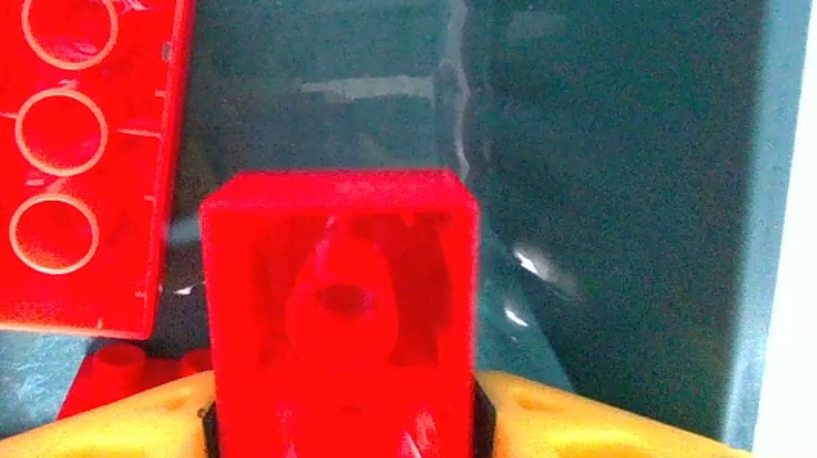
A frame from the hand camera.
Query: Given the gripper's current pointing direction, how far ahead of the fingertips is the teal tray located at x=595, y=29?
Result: 0.019 m.
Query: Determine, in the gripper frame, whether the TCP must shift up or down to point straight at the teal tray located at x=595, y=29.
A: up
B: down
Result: A
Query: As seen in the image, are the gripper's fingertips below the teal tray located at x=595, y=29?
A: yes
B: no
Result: A
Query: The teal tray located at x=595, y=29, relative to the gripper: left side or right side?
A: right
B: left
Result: A
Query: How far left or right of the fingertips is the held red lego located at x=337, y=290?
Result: Left by 0.002 m.
